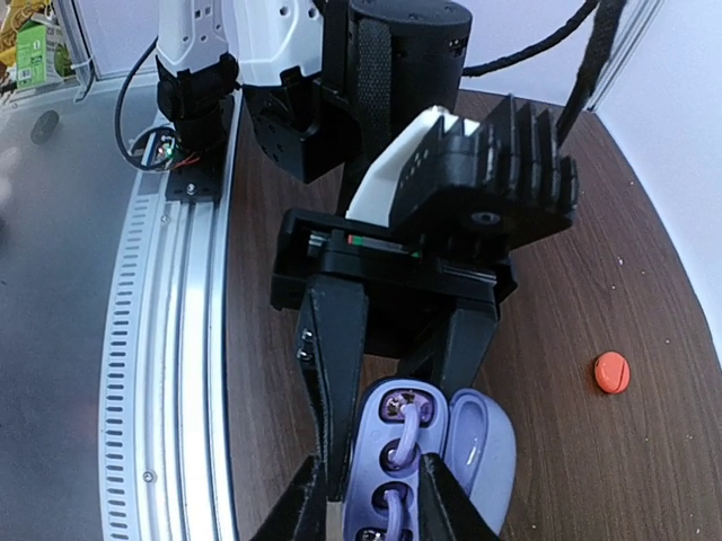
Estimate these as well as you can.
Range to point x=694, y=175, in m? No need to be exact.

about 0.48 m

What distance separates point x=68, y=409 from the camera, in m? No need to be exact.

about 0.28 m

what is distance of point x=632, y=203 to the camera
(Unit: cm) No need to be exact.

about 55 cm

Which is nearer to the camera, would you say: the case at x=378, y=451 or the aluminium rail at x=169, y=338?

the case

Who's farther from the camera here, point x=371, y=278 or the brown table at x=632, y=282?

the brown table at x=632, y=282

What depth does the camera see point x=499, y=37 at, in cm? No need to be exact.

about 57 cm

